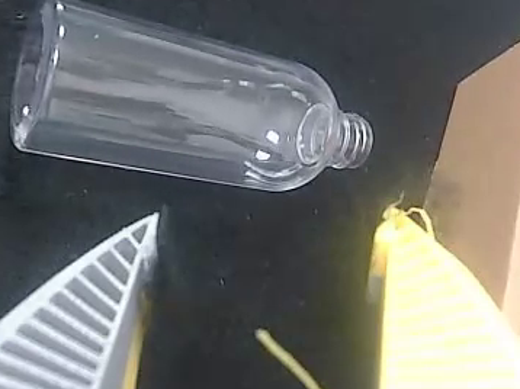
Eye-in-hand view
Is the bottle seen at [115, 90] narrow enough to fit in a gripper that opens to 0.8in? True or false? false
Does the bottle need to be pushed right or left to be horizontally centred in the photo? right
